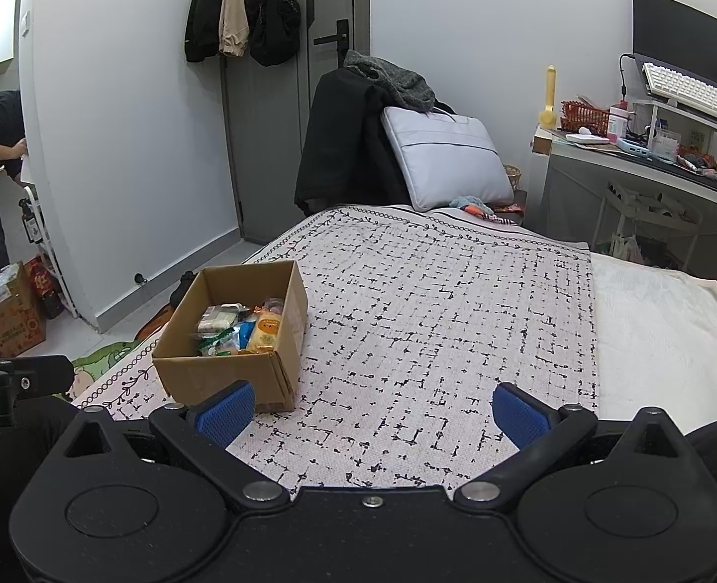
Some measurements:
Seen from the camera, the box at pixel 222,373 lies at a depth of 37 cm.
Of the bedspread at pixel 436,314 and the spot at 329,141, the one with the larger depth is the spot at 329,141.
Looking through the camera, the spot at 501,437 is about 34 cm away.
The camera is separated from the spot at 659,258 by 81 cm.
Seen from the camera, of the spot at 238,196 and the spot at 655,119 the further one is the spot at 238,196.
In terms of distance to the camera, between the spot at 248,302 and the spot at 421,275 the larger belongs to the spot at 421,275.
